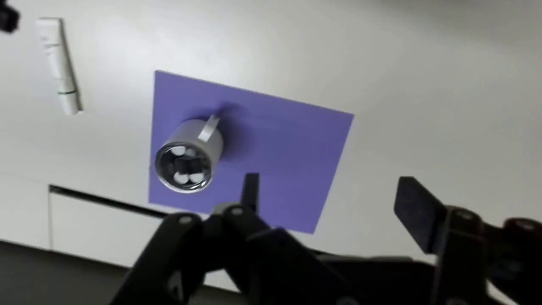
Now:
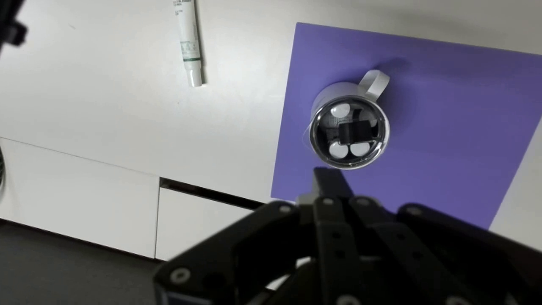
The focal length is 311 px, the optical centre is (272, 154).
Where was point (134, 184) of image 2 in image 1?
[24, 189]
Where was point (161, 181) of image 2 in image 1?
[50, 188]
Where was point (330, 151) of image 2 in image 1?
[174, 178]
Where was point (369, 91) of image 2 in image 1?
[199, 137]
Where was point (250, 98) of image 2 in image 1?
[122, 125]
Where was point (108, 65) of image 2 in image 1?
out of view
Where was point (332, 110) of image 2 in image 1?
[172, 149]
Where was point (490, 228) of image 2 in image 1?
[314, 226]
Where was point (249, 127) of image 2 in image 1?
[124, 147]
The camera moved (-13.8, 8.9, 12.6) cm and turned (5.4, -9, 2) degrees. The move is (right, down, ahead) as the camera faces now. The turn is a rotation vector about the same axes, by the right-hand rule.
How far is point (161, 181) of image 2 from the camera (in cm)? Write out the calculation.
Match in image 1: (50, 188)
Lens distortion: small
Corrected for the turn = (50, 188) rotated by (-5.4, 9, -2) degrees = (116, 220)
Disparity in x = 116 - 161 = -45 px
Pixels from centre = 116 - 272 = -156 px
Depth = (focal length * move right - pixels from centre * move ahead) / disparity = (311 * (-13.8) - (-156) * 12.6) / (-45) = (-4291.8 - (-1965.6)) / (-45) = -2326.2 / (-45) = 51.7 cm
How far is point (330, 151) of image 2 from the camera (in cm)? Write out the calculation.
Match in image 1: (174, 178)
Lens distortion: small
Corrected for the turn = (174, 178) rotated by (-5.4, 9, -2) degrees = (226, 209)
Disparity in x = 226 - 330 = -104 px
Pixels from centre = 226 - 272 = -46 px
Depth = (focal length * move right - pixels from centre * move ahead) / disparity = (311 * (-13.8) - (-46) * 12.6) / (-104) = (-4291.8 - (-579.6)) / (-104) = -3712.2 / (-104) = 35.7 cm
